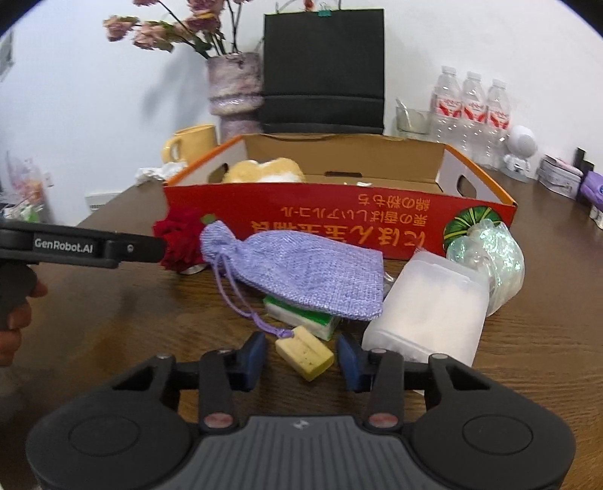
the spot at (210, 219) depth from viewpoint ... 23.8 centimetres
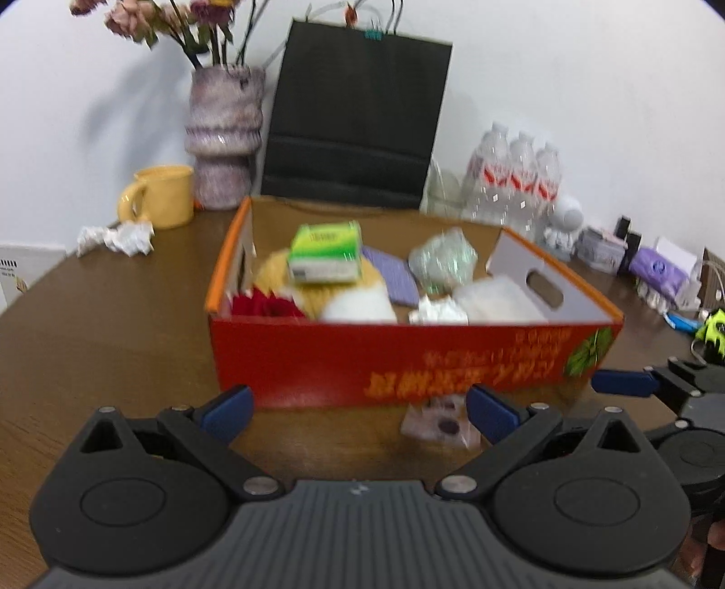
the spot at (418, 395) depth from viewpoint ... 21.7 centimetres
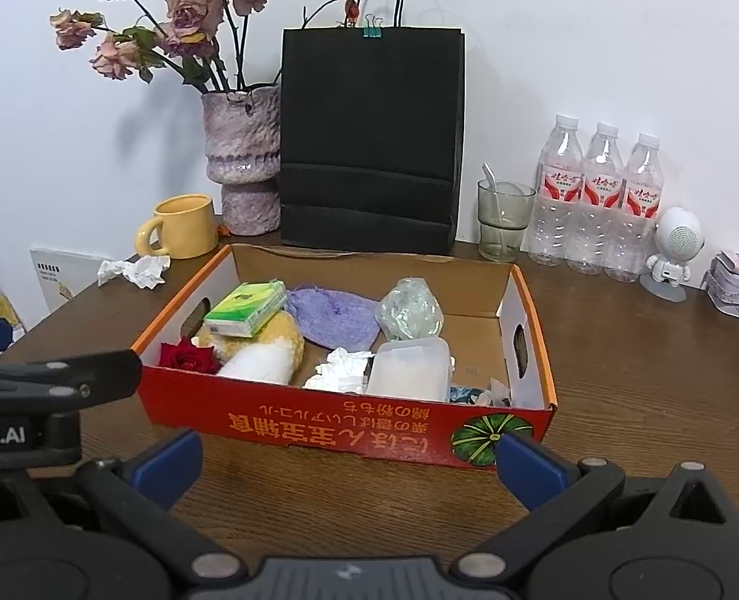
the spot at (239, 477) depth from viewpoint ... 31.7 centimetres
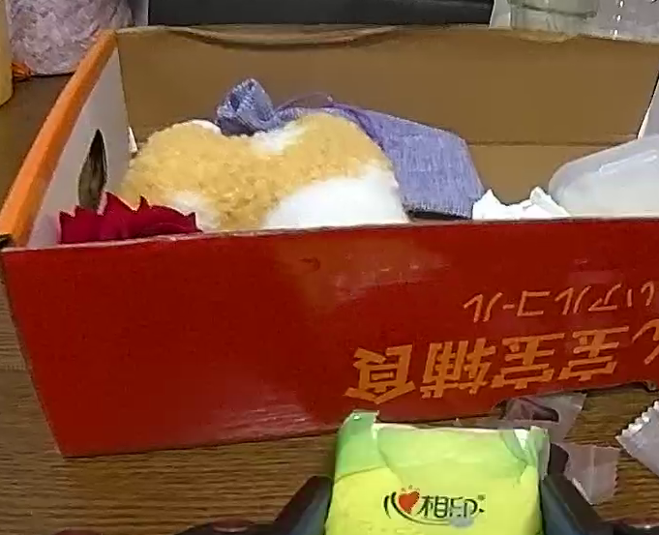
the spot at (457, 313) depth from viewpoint ... 19.1 centimetres
